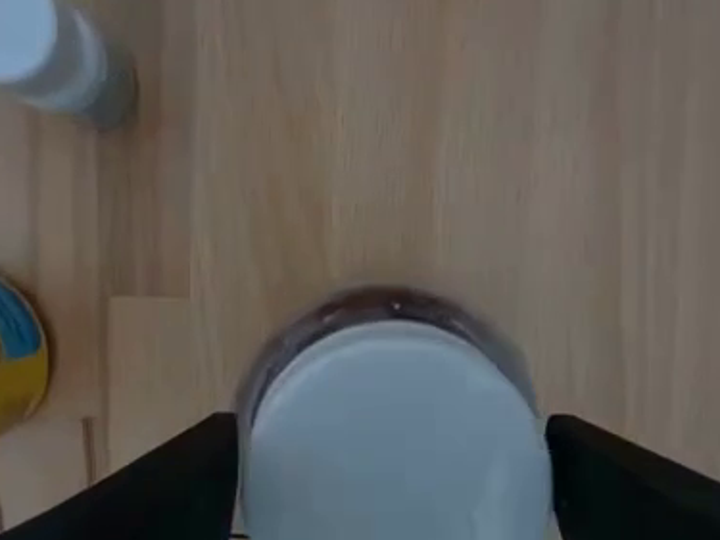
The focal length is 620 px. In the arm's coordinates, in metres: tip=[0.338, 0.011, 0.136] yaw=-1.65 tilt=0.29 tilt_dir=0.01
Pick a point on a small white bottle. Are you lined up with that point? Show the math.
Small white bottle: pixel (37, 45)
Spot straight below the gripper: (405, 449)
Error right in the image ≈ -0.101 m
Error up in the image ≈ 0.100 m
Image right, in the arm's axes = (cos(yaw), sin(yaw)) = (cos(-1.65), sin(-1.65)) = (-0.079, -0.997)
Image up, in the arm's axes = (-sin(yaw), cos(yaw)) = (0.997, -0.079)
Move = error right × image right + error up × image up = -0.101 × (-0.079, -0.997) + 0.100 × (0.997, -0.079) = (0.108, 0.093) m
Goal = tip + move = (0.338, 0.011) + (0.108, 0.093) = (0.446, 0.104) m
Length of the move = √(0.108² + 0.093²) = 0.143 m
Lined up (within 0.02 m)? 0.143 ≥ 0.02, so no
